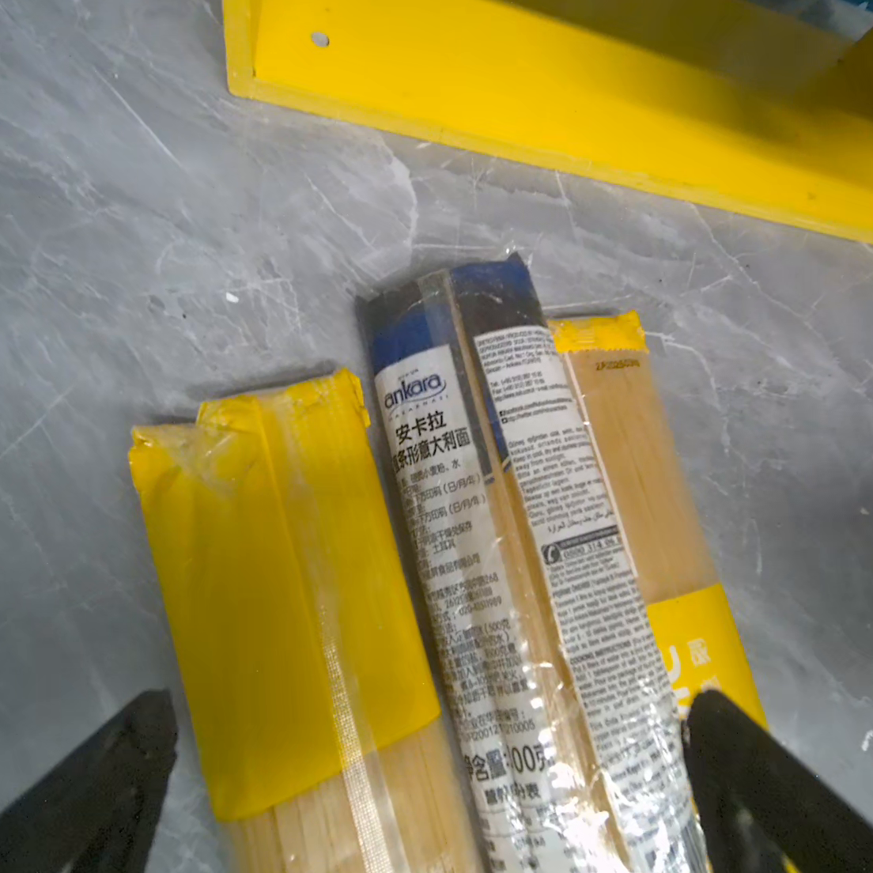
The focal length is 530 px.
the navy bag located at 496,515 along-axis offset from the fingertips (centimetres)	10
the yellow bag located at 282,565 L/R of the gripper	left
the navy bag located at 496,515 L/R of the gripper	right
